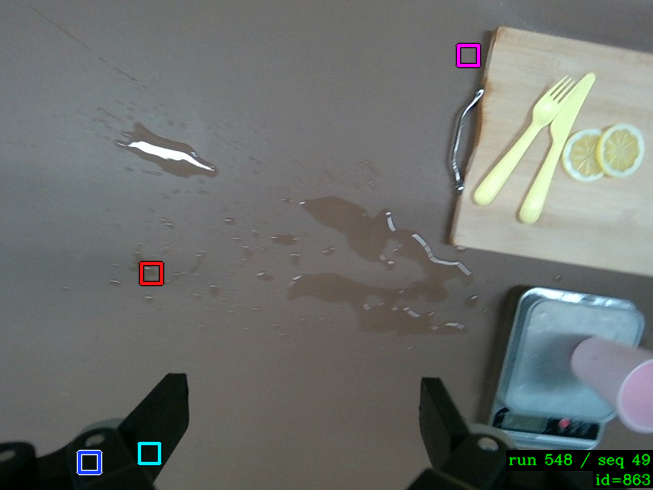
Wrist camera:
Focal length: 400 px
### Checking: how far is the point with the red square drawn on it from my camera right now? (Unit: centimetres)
46.0

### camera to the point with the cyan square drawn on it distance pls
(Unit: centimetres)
12.0

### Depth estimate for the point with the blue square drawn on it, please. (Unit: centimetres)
9.9

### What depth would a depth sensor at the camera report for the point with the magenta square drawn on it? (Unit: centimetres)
43.5

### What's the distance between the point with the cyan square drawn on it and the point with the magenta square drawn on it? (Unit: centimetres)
46.9

